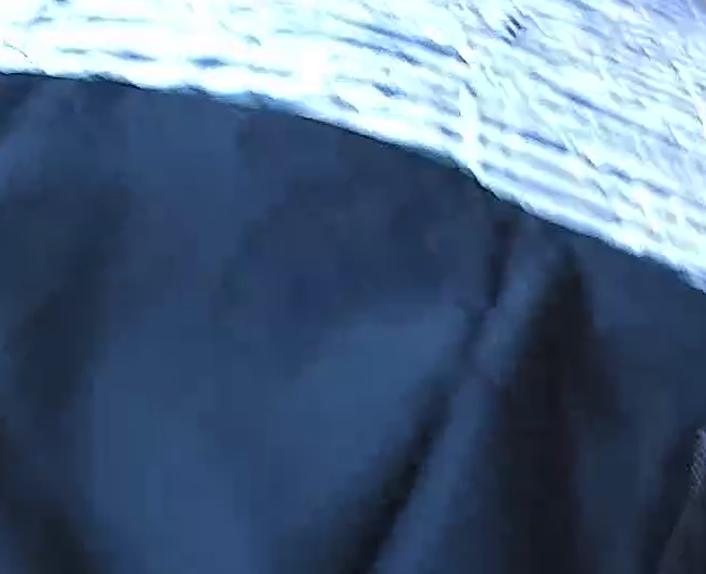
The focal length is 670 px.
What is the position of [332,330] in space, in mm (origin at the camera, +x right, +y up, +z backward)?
(-6, -13, -201)

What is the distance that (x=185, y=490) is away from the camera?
0.156 meters

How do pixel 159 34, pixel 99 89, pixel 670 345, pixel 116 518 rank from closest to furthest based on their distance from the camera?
1. pixel 116 518
2. pixel 670 345
3. pixel 99 89
4. pixel 159 34

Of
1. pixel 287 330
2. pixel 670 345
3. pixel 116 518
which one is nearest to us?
pixel 116 518

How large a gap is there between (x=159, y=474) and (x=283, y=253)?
0.087 metres

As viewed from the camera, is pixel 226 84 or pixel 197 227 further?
pixel 226 84

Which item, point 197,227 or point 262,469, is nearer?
point 262,469

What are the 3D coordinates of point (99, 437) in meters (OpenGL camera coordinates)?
(-0.066, -0.037, -0.162)

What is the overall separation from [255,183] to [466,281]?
0.081 m

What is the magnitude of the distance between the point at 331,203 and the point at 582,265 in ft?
0.319

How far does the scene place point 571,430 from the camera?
0.196 meters

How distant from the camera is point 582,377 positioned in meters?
0.212

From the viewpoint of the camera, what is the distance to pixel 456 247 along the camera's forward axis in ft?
0.783

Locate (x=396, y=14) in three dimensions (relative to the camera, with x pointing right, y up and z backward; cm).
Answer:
(2.8, 16.4, -37.7)

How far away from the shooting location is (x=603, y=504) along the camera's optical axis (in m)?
0.181

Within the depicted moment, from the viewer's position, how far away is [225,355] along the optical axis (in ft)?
0.616

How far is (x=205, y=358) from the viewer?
186mm

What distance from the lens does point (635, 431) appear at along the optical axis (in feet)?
0.668

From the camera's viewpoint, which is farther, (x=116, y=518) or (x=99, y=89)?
(x=99, y=89)

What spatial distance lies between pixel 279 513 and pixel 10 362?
0.088 metres

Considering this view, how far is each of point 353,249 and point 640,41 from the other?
385mm

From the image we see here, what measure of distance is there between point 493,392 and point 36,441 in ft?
0.419

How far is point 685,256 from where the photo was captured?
28.1cm
